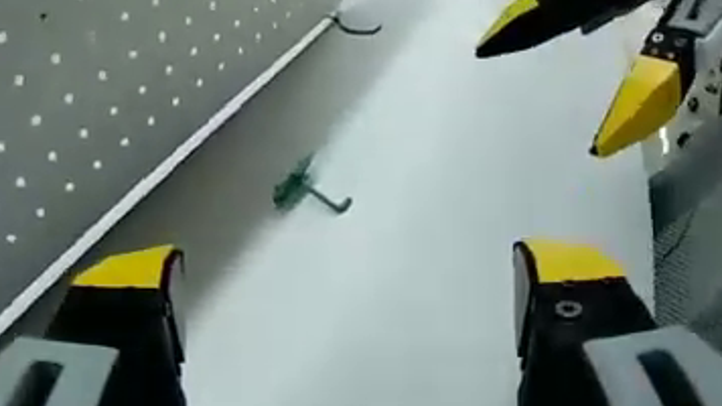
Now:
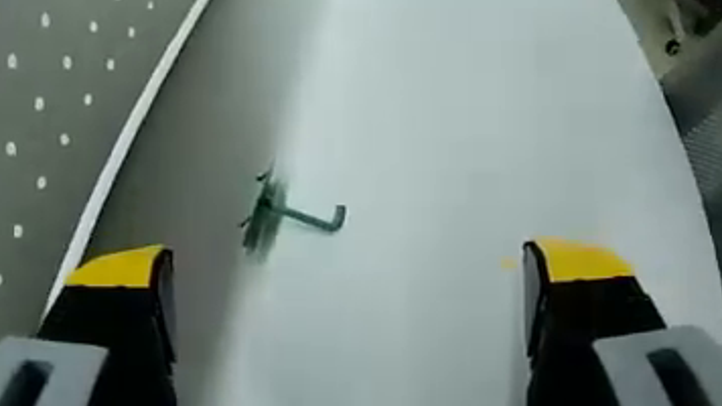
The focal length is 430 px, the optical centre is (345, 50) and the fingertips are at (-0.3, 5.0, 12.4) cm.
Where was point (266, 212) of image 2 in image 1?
[296, 185]
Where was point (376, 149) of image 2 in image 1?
[391, 168]
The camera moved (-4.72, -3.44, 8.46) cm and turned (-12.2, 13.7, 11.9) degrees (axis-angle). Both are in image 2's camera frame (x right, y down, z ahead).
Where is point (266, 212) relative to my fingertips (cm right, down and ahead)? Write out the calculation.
In image 1: (296, 185)
Lens distortion: small
With the camera's turn undone = (296, 185) rotated by (12.2, -13.7, -11.9) degrees = (212, 112)
Shift in y = 112 - 212 = -100 px
Pixels from centre = 112 - 50 = 62 px
Depth = (focal length * move down - pixels from centre * move ahead) / shift = (430 * (-3.44) - 62 * 8.46) / (-100) = (-1479.2 - 524.52) / (-100) = -2003.72 / (-100) = 20.0 cm
Right of the camera ~ -3.9 cm
Down from the camera ~ 8.0 cm
Offset = (right, down, depth) - fingertips = (-3.9, 8.0, 20.0) - (-0.3, 5.0, 12.4) = (-3.6, 3.0, 7.6) cm
Would closing now pinch that exact spot? no
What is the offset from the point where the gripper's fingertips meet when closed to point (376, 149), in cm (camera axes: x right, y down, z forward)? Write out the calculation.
In image 1: (391, 168)
Lens distortion: small
With the camera's turn undone = (391, 168) rotated by (12.2, -13.7, -11.9) degrees = (301, 73)
Shift in y = 73 - 149 = -76 px
Pixels from centre = 73 - 50 = 23 px
Depth = (focal length * move down - pixels from centre * move ahead) / shift = (430 * (-3.44) - 23 * 8.46) / (-76) = (-1479.2 - 194.58) / (-76) = -1673.78 / (-76) = 22.0 cm
Right of the camera = (x - centre x) * depth / focal length = (376 - 345) * 22.0 / 430 = 1.6 cm
Down from the camera = (y - centre y) * depth / focal length = (149 - 50) * 22.0 / 430 = 5.1 cm
Offset = (right, down, depth) - fingertips = (1.6, 5.1, 22.0) - (-0.3, 5.0, 12.4) = (1.9, 0.1, 9.6) cm
Would closing now pinch that exact spot? no
